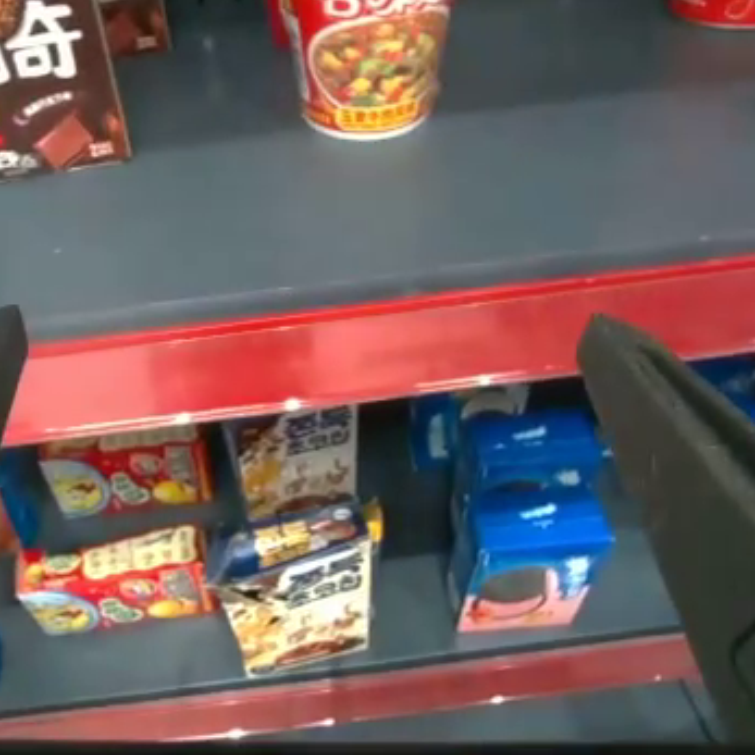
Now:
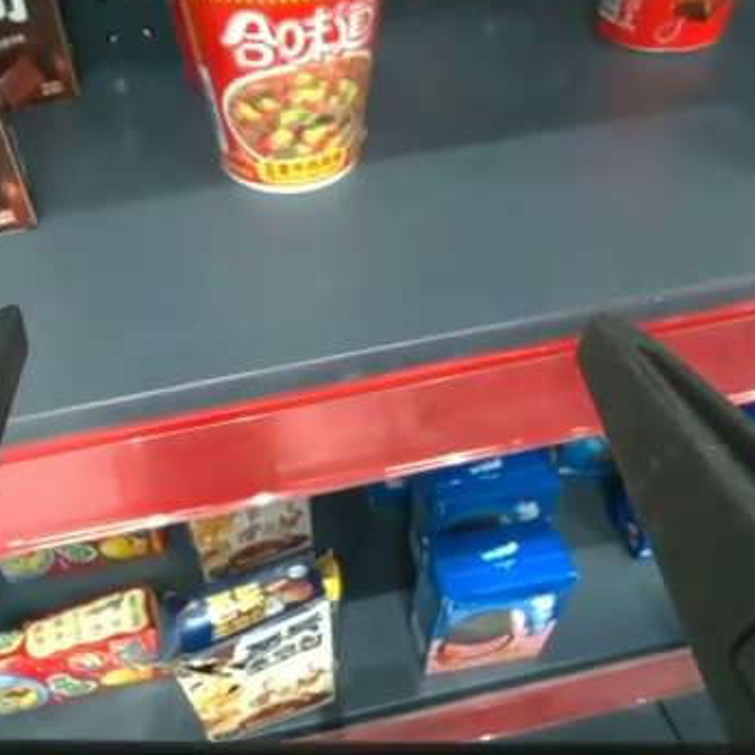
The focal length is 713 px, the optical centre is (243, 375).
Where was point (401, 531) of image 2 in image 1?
[443, 496]
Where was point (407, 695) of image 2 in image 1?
[437, 649]
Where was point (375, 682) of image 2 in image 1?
[407, 631]
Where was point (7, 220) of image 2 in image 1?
[106, 152]
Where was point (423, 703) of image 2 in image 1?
[448, 659]
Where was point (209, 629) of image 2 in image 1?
[256, 559]
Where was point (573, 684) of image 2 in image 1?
[602, 653]
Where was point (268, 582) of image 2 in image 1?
[314, 521]
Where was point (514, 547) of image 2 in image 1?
[553, 508]
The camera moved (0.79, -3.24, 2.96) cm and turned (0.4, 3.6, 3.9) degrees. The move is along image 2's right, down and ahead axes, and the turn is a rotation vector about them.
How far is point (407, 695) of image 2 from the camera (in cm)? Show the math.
In image 1: (437, 649)
Lens distortion: small
With the camera's turn undone = (437, 649) rotated by (-0.4, -3.6, -3.9) degrees = (408, 638)
Disparity in y = 638 - 695 = -57 px
Pixels from centre = 638 - 375 = 263 px
Depth = (focal length * move down - pixels from centre * move ahead) / disparity = (713 * (-3.24) - 263 * 2.96) / (-57) = (-2310.12 - 778.48) / (-57) = -3088.6 / (-57) = 54.2 cm
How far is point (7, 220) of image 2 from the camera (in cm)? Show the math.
In image 1: (106, 152)
Lens distortion: small
With the camera's turn undone = (106, 152) rotated by (-0.4, -3.6, -3.9) degrees = (44, 166)
Disparity in y = 166 - 220 = -54 px
Pixels from centre = 166 - 375 = -209 px
Depth = (focal length * move down - pixels from centre * move ahead) / disparity = (713 * (-3.24) - (-209) * 2.96) / (-54) = (-2310.12 - (-618.64)) / (-54) = -1691.48 / (-54) = 31.3 cm
